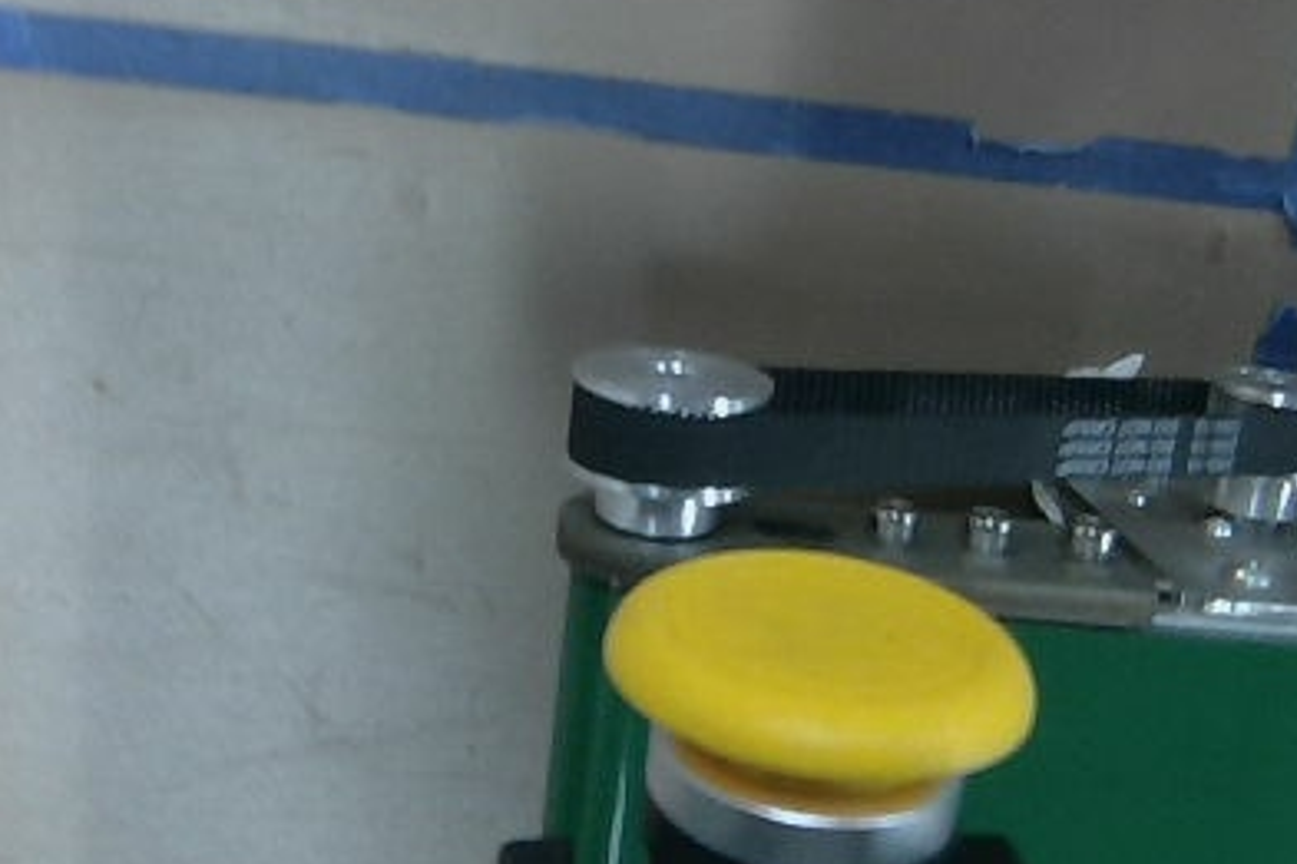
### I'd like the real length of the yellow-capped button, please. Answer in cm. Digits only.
4.0

